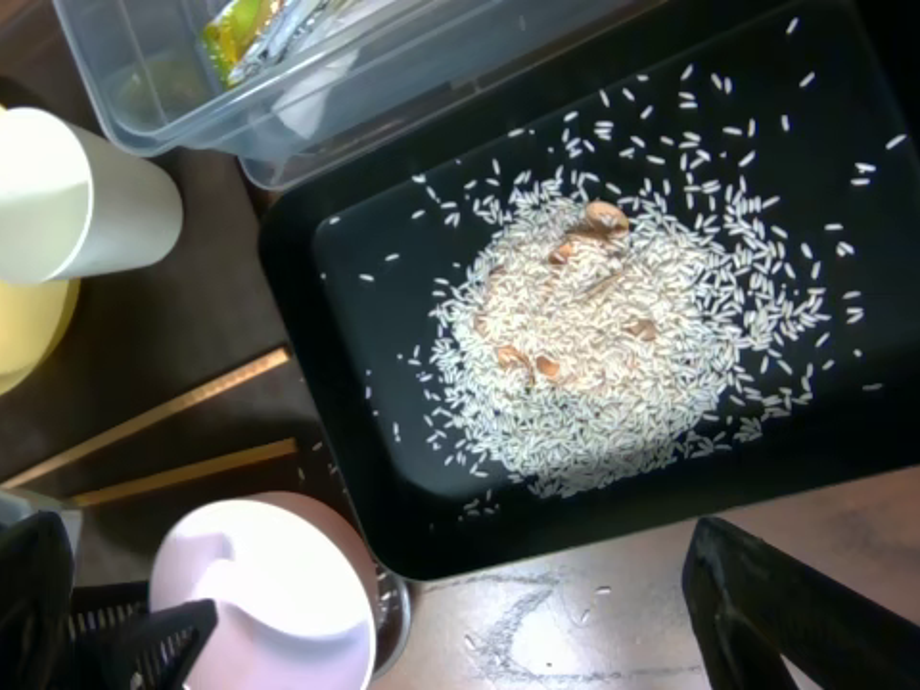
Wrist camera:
For the jaws to point directly at the black tray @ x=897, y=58, the camera frame direction is up.
To line the gripper up with the black tray, it needs to move 8 in right.
